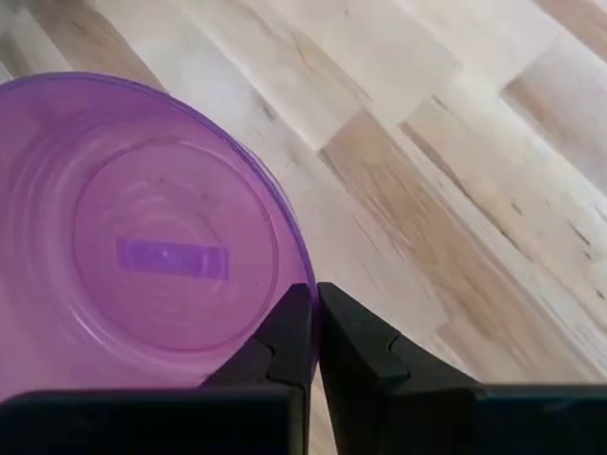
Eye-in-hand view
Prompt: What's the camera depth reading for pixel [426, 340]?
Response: 8.9 in.

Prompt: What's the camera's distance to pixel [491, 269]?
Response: 8.7 in.

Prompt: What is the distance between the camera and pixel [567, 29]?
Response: 8.4 in.

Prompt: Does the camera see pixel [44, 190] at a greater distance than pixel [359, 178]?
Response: No.

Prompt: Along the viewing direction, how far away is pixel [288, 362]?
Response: 2.5 in.

